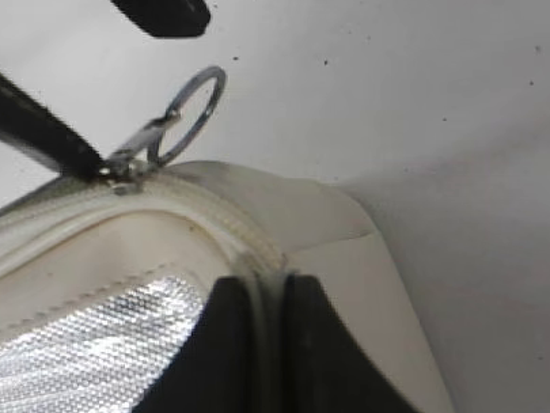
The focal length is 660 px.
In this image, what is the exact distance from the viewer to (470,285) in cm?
23.2

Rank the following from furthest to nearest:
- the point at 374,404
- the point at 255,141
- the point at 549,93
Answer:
the point at 255,141
the point at 549,93
the point at 374,404

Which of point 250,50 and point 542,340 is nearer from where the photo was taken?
point 542,340

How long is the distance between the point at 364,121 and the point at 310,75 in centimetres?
2.8

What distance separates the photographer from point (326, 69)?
25.0 centimetres

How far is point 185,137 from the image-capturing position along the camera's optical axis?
0.269m

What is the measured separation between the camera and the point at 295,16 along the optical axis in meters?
0.255

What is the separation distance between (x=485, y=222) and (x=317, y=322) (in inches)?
5.80

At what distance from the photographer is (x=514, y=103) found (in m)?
0.226

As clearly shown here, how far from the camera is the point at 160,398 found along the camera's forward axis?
81 millimetres

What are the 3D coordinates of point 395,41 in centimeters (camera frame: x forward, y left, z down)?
(24.1, -4.4, -6.0)

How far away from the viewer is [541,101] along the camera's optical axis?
0.223 m

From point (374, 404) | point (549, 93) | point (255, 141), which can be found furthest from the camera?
point (255, 141)

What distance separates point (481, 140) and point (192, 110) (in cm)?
11.4

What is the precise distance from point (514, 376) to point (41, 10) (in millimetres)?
246

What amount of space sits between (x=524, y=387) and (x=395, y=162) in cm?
8.8

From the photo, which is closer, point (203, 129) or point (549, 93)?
point (549, 93)

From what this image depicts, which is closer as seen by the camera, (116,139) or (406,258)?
(406,258)

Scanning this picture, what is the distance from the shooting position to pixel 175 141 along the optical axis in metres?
0.275

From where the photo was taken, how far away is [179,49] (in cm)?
27.3

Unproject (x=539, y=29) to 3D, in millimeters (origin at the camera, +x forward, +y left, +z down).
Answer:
(223, -89, -59)

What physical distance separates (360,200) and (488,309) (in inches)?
2.29

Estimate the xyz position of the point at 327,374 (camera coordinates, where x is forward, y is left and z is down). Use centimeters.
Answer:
(8.6, -0.7, 2.2)
